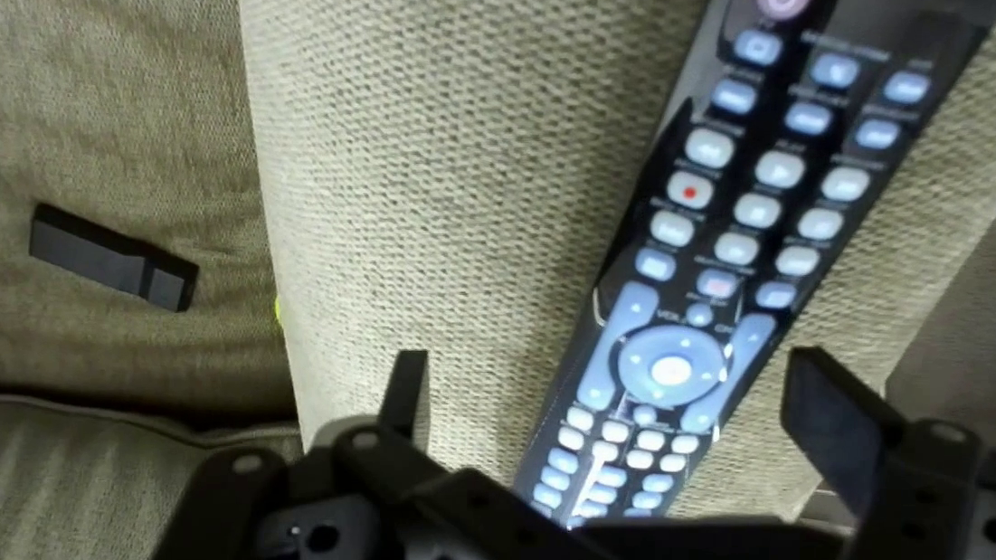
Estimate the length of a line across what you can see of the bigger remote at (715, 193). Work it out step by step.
Actual span ≈ 4.8 cm
Opposite edges: (652, 151), (828, 269)
Apparent span = √((828 − 652)² + (269 − 151)²) = 212 px
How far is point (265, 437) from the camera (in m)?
0.55
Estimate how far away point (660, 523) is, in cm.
9.6
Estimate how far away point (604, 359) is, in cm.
16.6
